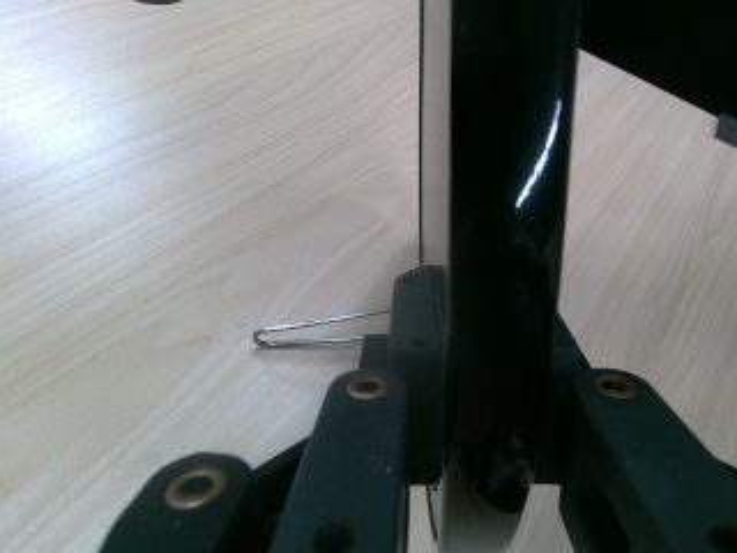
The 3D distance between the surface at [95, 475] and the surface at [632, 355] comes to 9.4 in.
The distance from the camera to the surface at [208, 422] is 7.9 in.
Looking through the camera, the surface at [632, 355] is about 9.6 in away.
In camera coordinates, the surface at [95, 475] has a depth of 7.3 in.
